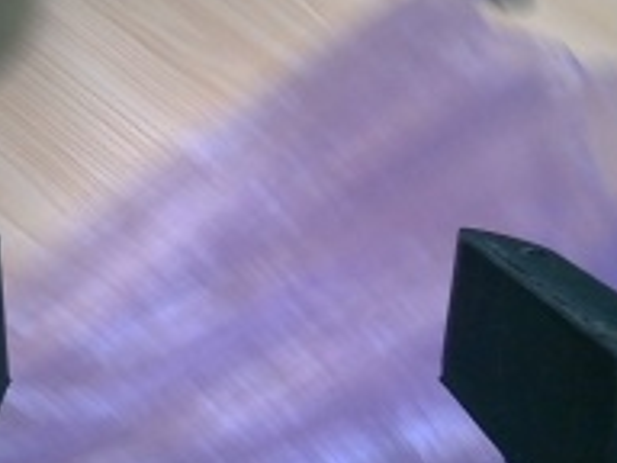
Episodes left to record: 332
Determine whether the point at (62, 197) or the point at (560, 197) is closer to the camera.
The point at (62, 197)
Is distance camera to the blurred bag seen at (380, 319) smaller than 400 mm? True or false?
True
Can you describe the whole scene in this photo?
A sheer, shiny purple material, perhaps cloth or a bag, lies across a pale surface with a wood-like grain. Black gripper fingers show at the left and right edges. Much of the view is blurred.
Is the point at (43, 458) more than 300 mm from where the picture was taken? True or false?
False
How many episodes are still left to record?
332 episodes
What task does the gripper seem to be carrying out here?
Handling thin purple material
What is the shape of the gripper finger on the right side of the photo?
It is a blocky, angular wedge with flat faces.
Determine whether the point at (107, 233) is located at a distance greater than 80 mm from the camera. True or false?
True
